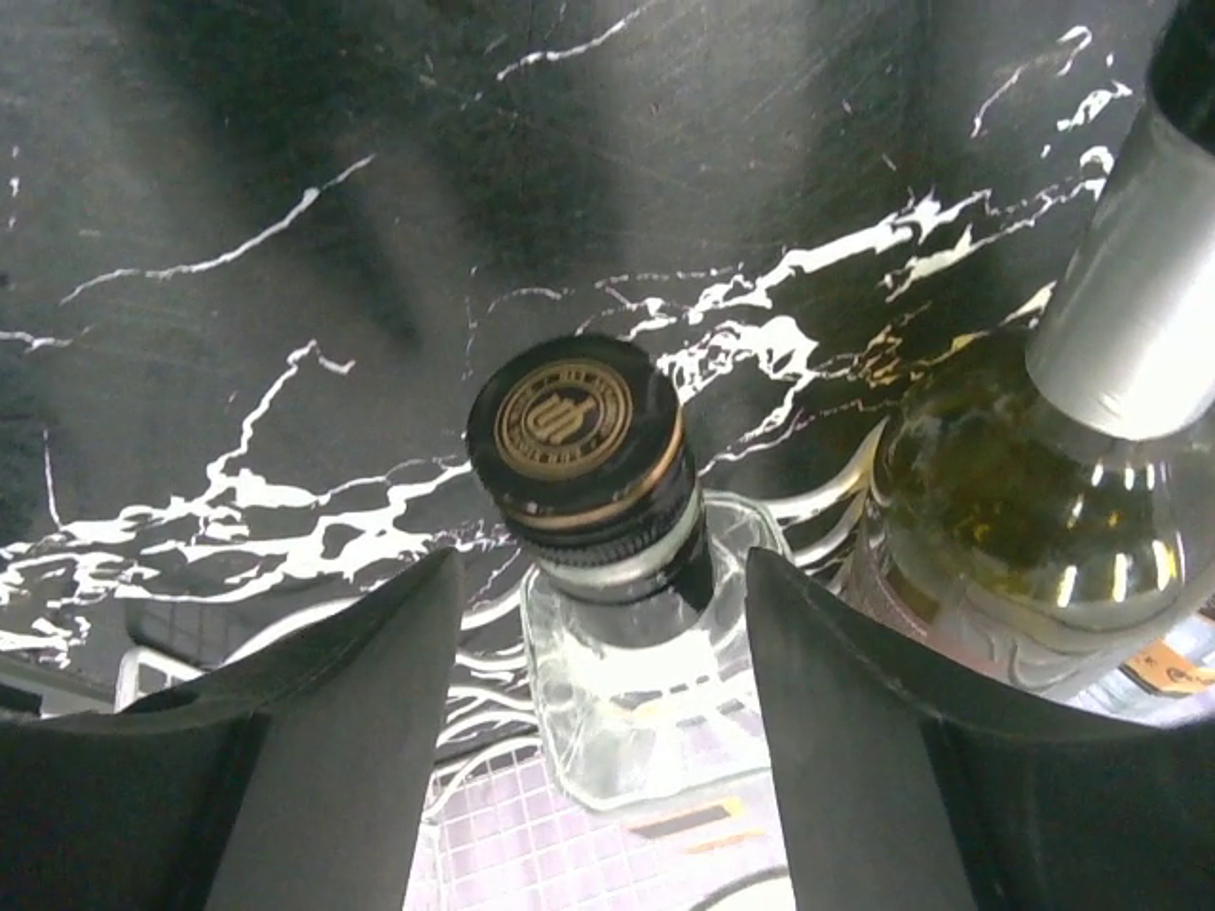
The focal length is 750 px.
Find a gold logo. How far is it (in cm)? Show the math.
Location: (562, 418)
Edge pixels: (498, 420), (629, 420)
Size in pixels = 629 - 498 = 131 px
True size ≈ 1.8 cm
Distance = focal length × true size / size in pixels = 750 × 1.8 / 131 = 10.3 cm
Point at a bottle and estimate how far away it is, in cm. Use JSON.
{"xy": [1035, 539], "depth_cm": 14.8}
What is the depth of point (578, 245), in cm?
13.6
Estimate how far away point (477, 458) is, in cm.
9.8
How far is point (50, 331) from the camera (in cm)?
12.0
